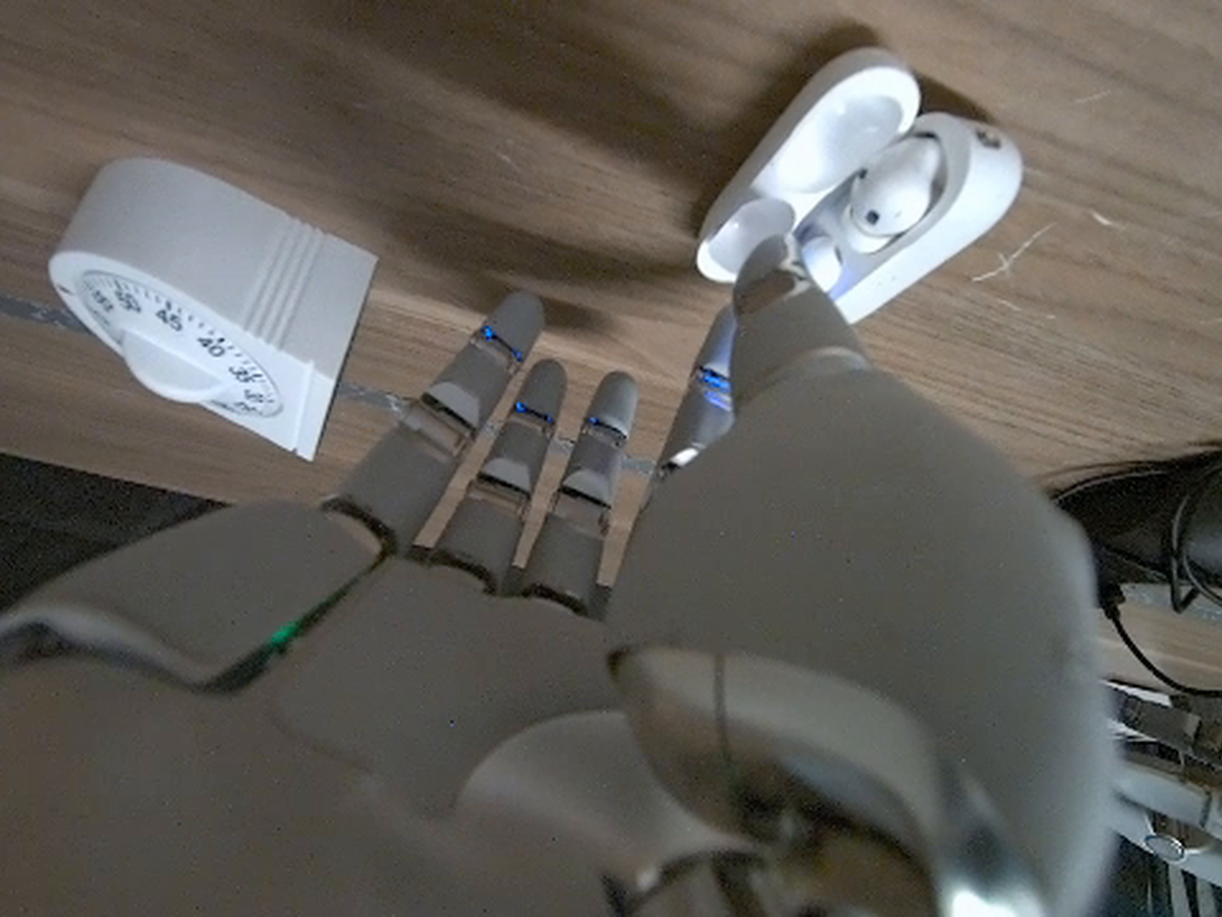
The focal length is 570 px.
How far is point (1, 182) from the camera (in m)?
0.185
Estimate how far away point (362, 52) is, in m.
0.131
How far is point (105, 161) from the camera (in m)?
0.171
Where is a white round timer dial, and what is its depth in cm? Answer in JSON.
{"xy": [189, 365], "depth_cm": 18.1}
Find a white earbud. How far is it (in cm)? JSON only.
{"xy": [897, 187], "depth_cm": 11.9}
